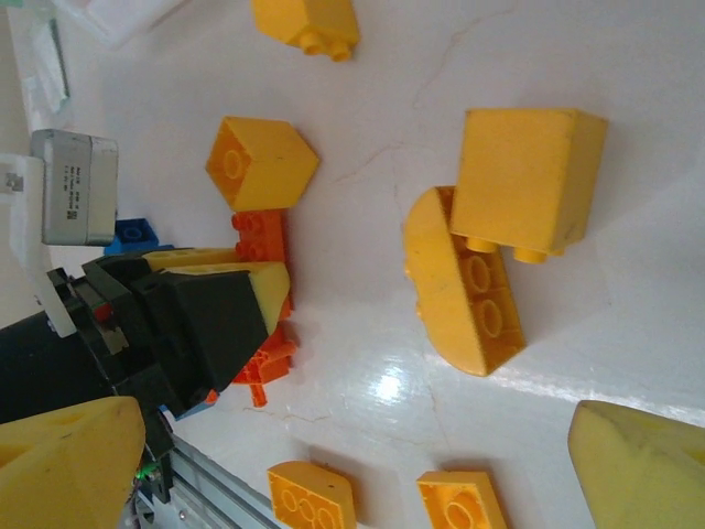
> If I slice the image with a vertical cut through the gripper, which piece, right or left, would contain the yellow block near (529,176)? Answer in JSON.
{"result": "right"}
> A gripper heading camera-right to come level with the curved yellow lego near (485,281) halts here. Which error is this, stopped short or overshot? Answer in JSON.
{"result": "stopped short"}
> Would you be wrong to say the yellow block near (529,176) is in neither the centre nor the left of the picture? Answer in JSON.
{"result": "no"}
